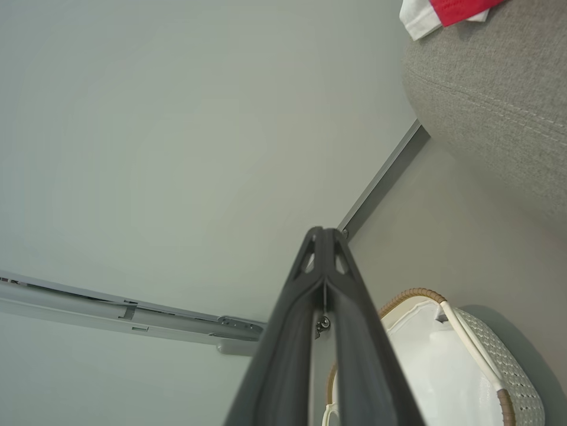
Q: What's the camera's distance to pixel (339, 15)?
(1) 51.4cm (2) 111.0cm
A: 1
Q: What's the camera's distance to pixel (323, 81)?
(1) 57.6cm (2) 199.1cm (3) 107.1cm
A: 1
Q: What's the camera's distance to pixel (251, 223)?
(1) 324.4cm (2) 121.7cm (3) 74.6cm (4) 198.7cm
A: 3
